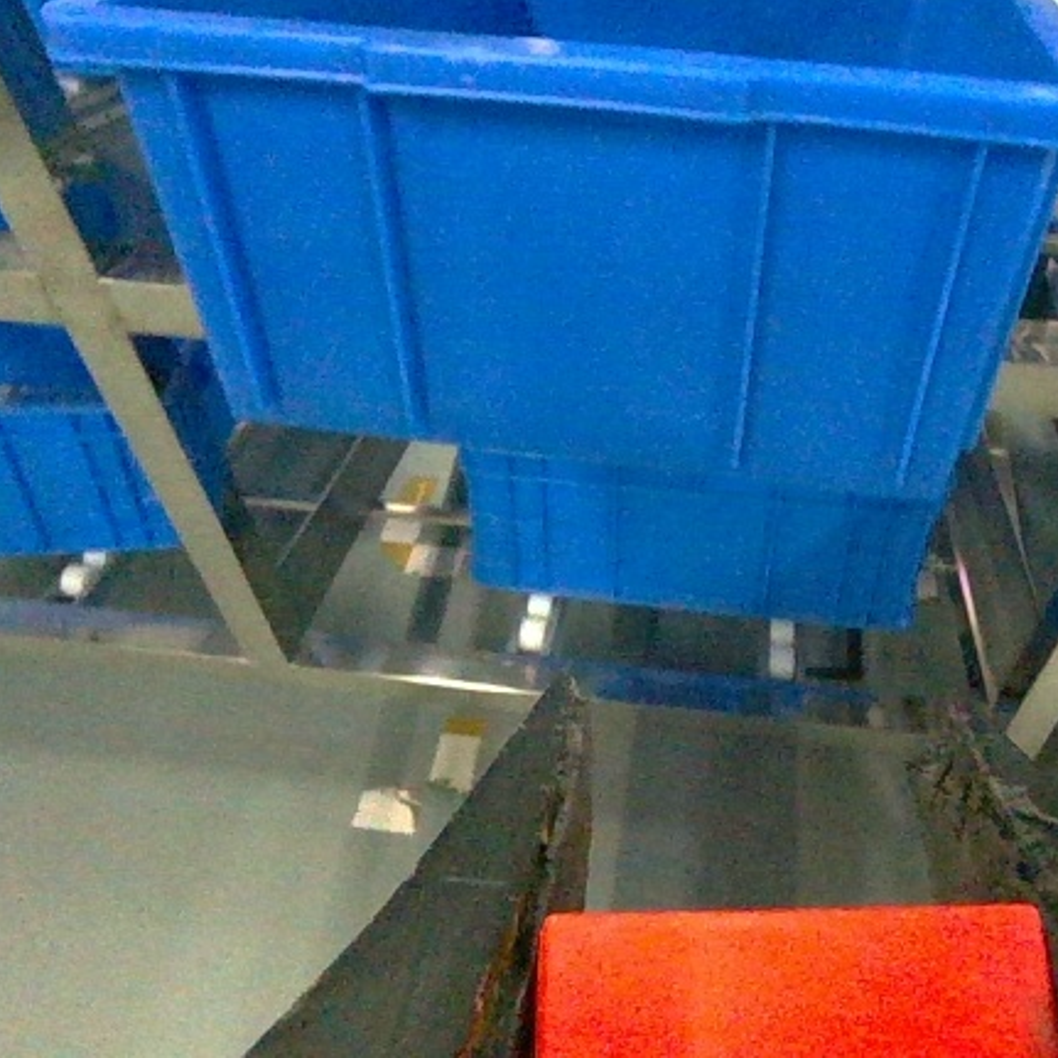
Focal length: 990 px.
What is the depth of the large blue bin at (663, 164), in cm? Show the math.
Physical span ~ 31.8 cm
Edges: (128, 98), (1049, 213)
Span in the image = sqrt((1049 - 128)**2 + (213 - 98)**2) = 928 px
Distance from the camera = focal length * physical span / span in the image = 990 * 31.8 / 928 = 33.9 cm
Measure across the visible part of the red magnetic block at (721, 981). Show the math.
Physical span ~ 3.9 cm
Edges: (538, 981), (1051, 981)
Span in the image = 1051 - 538 = 513 px
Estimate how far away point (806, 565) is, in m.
0.878
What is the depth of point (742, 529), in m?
0.855
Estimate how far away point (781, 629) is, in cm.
90.9
